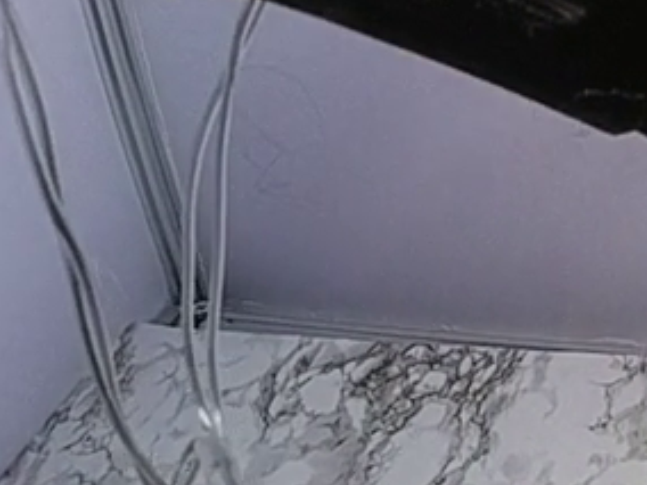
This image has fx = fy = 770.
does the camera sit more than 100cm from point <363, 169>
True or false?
False
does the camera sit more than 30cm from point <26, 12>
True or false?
True
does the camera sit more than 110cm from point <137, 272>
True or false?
False
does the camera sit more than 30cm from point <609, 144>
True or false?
True
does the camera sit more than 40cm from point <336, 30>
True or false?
True
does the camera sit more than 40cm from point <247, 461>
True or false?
True
